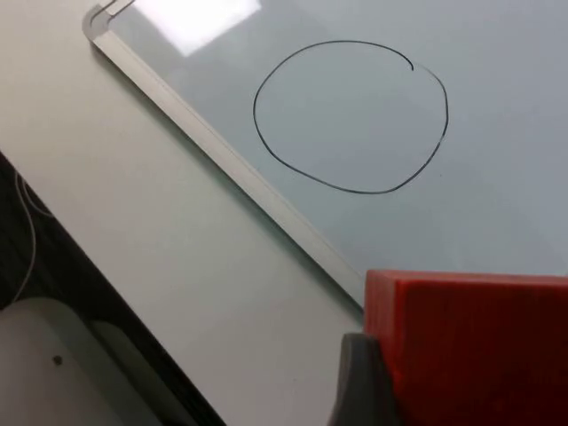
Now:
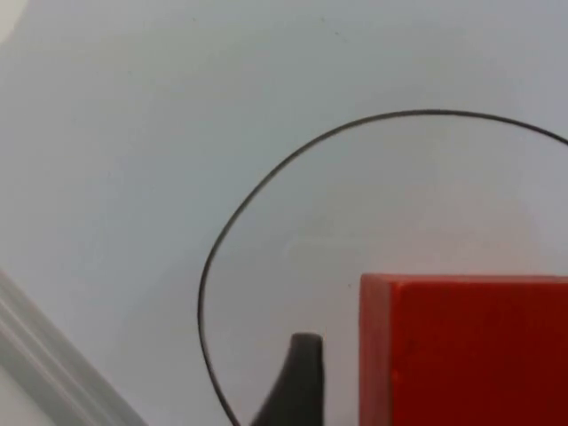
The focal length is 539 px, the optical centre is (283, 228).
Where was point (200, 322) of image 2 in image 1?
[253, 121]
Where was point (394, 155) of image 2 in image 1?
[328, 63]
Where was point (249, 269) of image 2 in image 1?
[272, 102]
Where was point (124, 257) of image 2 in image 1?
[224, 100]
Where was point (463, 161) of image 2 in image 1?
[355, 63]
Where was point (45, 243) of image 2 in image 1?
[195, 96]
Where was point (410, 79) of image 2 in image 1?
[334, 37]
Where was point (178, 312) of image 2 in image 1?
[245, 118]
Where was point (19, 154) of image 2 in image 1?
[185, 67]
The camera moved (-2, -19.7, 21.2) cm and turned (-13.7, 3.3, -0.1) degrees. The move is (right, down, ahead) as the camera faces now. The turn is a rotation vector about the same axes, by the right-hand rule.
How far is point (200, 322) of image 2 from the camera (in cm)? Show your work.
In image 1: (253, 121)
Lens distortion: small
With the camera's turn undone = (253, 121) rotated by (13.7, -3.3, 0.1) degrees = (218, -24)
Parallax in y = -24 - 322 = -346 px
Pixels from centre = -24 - 228 = -252 px
Depth = (focal length * move down - pixels from centre * move ahead) / parallax = (539 * (-19.7) - (-252) * 21.2) / (-346) = (-10618.3 - (-5342.4)) / (-346) = -5275.9 / (-346) = 15.2 cm
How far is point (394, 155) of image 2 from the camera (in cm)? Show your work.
In image 1: (328, 63)
Lens distortion: small
With the camera's turn undone = (328, 63) rotated by (13.7, -3.3, 0.1) degrees = (300, -91)
Parallax in y = -91 - 155 = -246 px
Pixels from centre = -91 - 228 = -319 px
Depth = (focal length * move down - pixels from centre * move ahead) / parallax = (539 * (-19.7) - (-319) * 21.2) / (-246) = (-10618.3 - (-6762.8)) / (-246) = -3855.5 / (-246) = 15.7 cm
